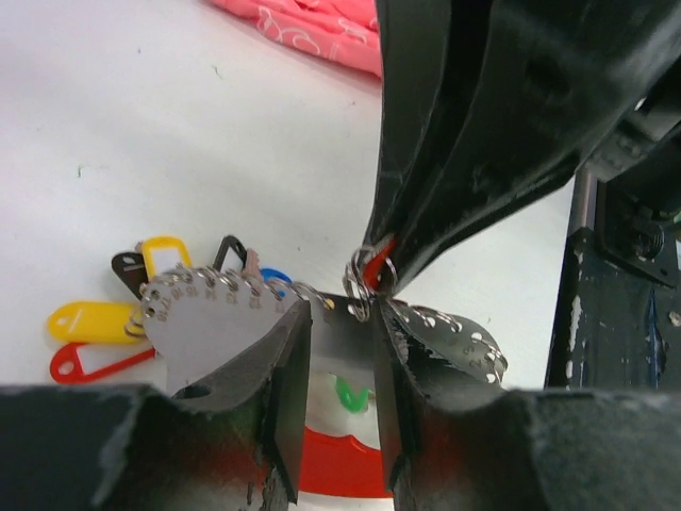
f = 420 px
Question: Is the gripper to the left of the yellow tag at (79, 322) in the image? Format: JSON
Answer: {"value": false}

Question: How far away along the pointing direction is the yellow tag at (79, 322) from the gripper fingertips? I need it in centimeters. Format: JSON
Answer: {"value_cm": 1.7}

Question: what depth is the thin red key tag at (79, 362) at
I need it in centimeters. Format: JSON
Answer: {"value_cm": 18.5}

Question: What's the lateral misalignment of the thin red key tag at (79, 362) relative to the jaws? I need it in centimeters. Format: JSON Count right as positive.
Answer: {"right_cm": -11.8}

